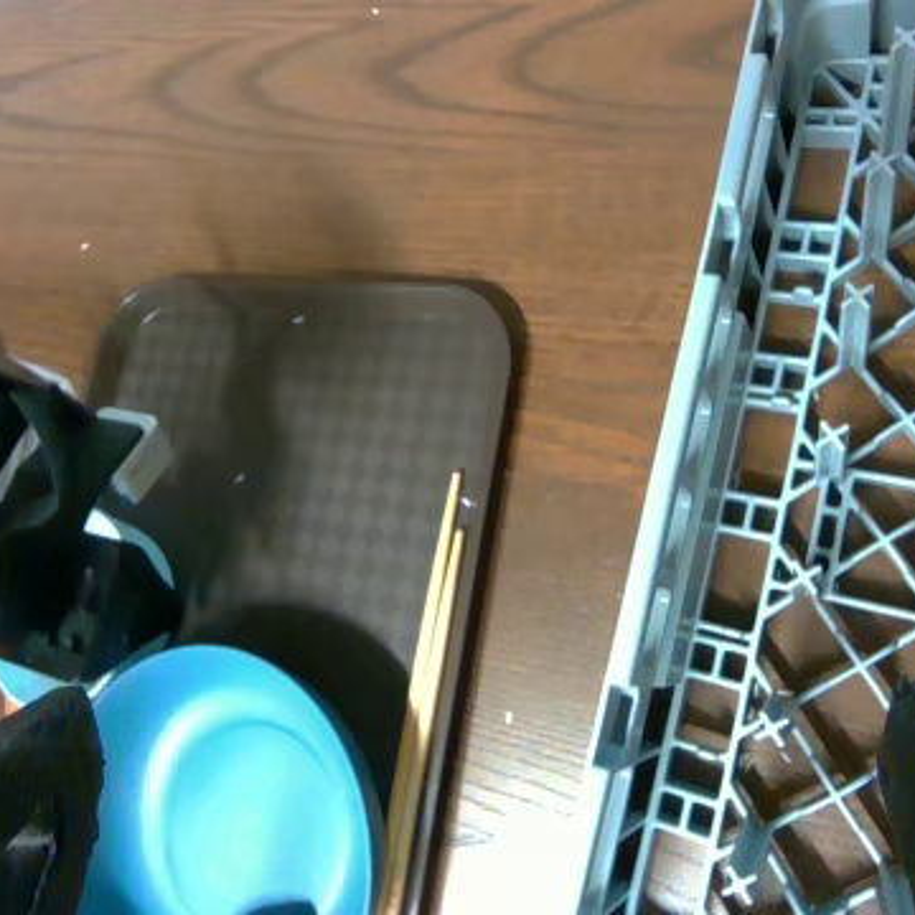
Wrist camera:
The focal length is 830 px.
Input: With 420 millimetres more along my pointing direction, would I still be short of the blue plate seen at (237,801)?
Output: No.
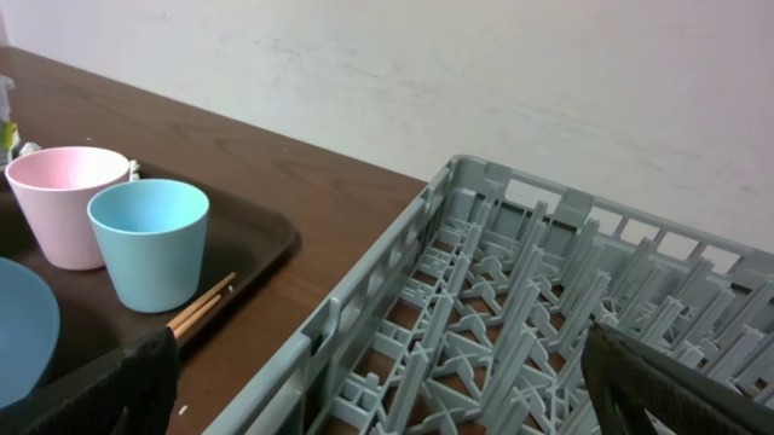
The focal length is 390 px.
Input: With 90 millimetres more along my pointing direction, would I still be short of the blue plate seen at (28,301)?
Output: Yes.
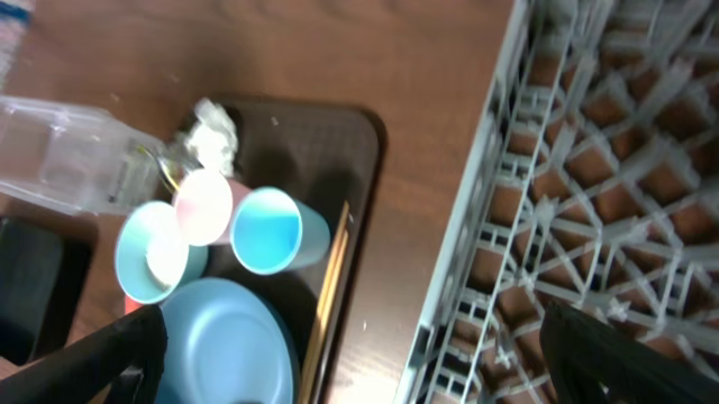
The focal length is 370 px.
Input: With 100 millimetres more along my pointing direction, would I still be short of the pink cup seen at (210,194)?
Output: Yes.
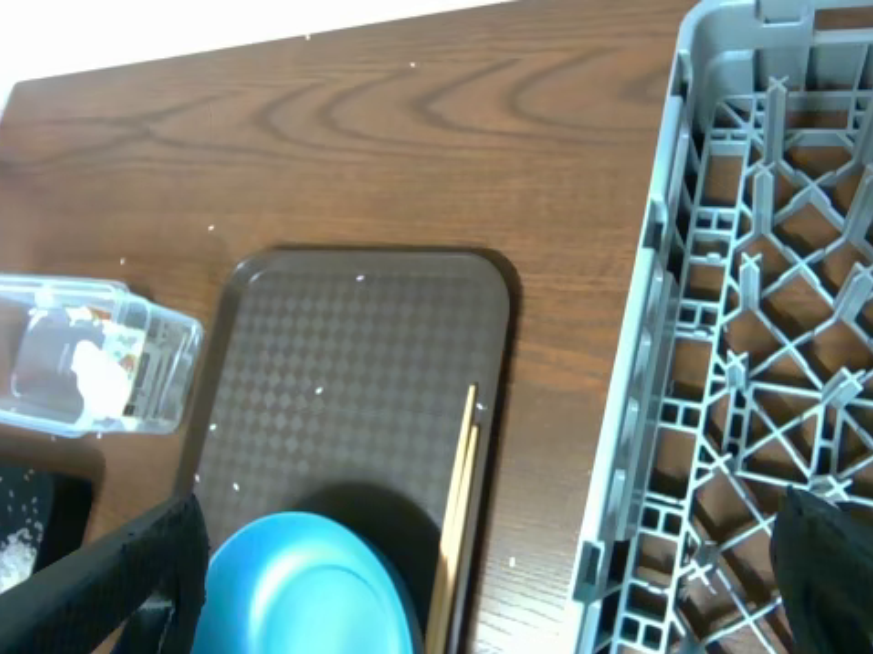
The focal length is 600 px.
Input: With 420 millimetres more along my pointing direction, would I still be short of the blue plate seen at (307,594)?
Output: No.
